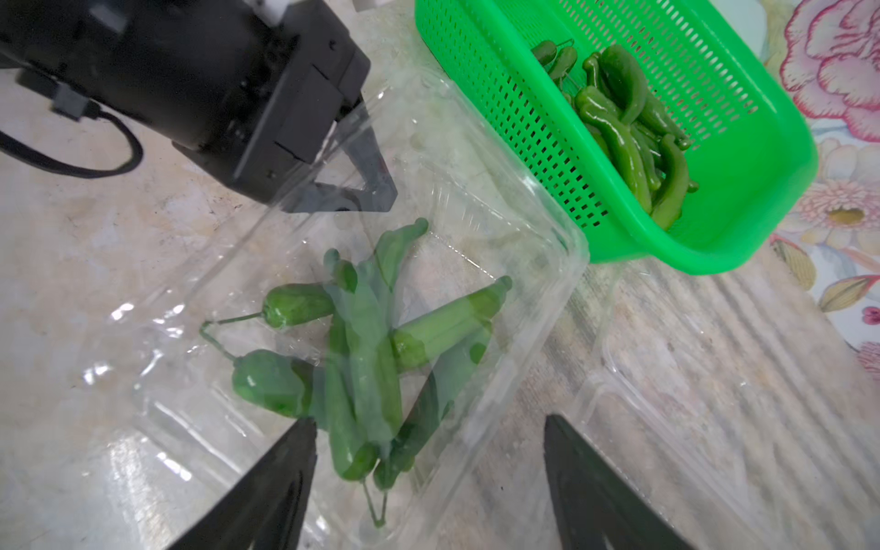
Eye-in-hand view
Of the left or right border of the picture, which does the bright green basket at pixel x=753, y=161 sit away from?
Options: left | right
left

In a top-bottom mirrored copy of this photo, which side shows the curved pepper at pixel x=624, y=77, right or left?
Options: left | right
right

